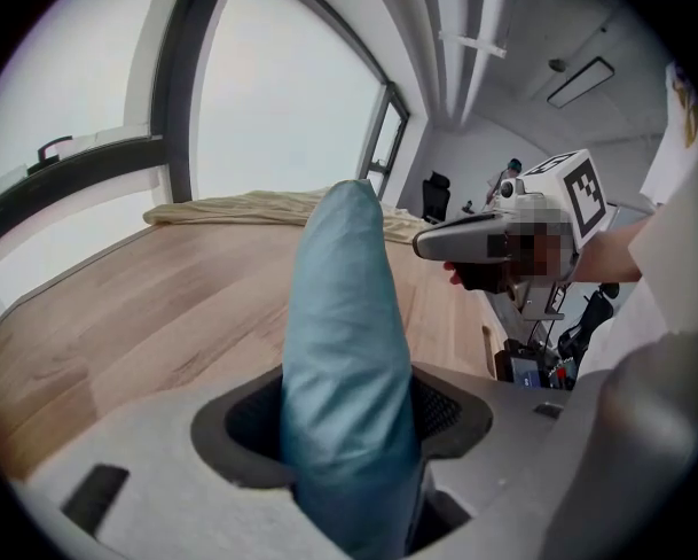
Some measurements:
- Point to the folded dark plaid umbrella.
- I can't answer that: there isn't a folded dark plaid umbrella in the photo.
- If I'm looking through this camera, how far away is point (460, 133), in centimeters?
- It's about 215.8 centimetres away.
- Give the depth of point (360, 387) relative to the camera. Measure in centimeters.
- 7.9 centimetres or so.
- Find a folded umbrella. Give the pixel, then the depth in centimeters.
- (350, 332), 9.4 centimetres
